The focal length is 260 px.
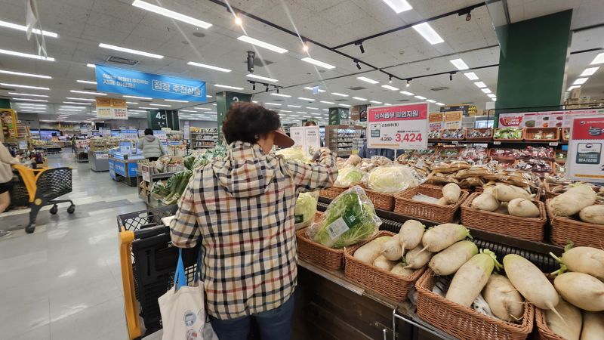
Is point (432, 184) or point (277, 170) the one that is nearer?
point (277, 170)

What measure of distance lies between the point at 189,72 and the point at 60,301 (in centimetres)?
841

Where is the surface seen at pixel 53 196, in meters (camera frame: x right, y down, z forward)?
(-4.52, 0.49, 4.68)

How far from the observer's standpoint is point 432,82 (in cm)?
1124

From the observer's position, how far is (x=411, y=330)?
1.02 meters

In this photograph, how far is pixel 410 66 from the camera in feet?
28.7

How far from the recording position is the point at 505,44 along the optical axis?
5645mm

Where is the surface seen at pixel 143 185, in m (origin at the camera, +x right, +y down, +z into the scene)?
(-3.62, 0.35, 5.87)

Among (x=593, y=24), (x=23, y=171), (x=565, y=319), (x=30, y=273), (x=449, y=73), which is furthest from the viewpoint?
(x=449, y=73)

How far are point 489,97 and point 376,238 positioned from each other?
60.3ft

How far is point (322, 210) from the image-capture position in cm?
208

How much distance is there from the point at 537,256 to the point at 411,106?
4.80 ft

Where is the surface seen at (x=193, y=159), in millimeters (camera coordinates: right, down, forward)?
(-1119, -105, 2658)

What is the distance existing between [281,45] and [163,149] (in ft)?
14.0

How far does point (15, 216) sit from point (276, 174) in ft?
21.9

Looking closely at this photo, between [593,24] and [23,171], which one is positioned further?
[593,24]

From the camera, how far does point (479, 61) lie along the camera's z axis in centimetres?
802

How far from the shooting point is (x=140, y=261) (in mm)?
1182

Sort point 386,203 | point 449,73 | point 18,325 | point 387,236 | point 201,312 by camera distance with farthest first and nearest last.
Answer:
point 449,73 → point 18,325 → point 386,203 → point 387,236 → point 201,312

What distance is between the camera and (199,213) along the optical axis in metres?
0.99

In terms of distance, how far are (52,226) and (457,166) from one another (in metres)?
6.06

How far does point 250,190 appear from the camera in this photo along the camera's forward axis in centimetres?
97

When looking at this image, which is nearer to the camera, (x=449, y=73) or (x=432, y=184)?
(x=432, y=184)
